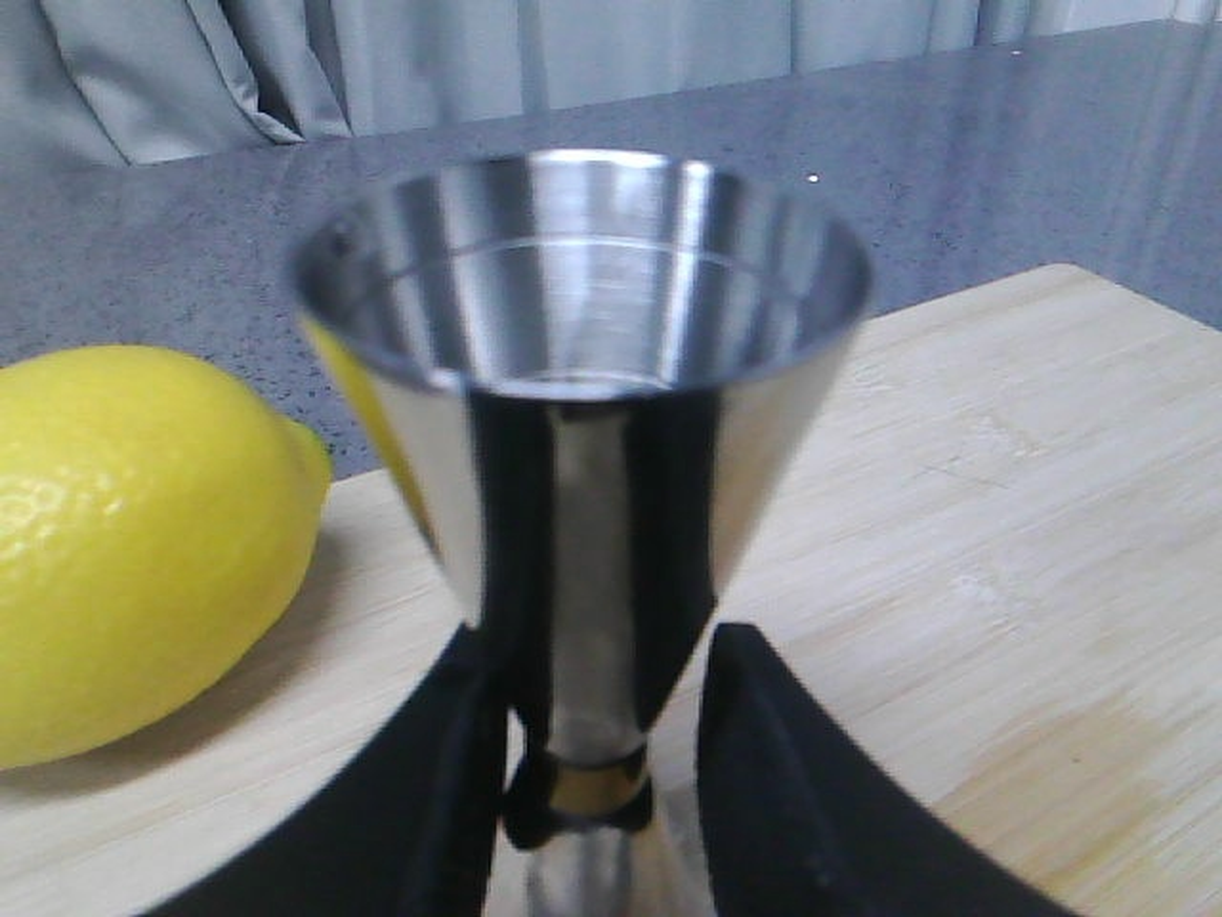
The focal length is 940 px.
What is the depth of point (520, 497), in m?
0.067
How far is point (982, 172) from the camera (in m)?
0.469
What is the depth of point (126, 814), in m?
0.161
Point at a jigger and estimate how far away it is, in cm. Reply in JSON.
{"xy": [583, 344], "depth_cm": 10.6}
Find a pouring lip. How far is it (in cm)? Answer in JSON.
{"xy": [401, 367], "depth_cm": 6.2}
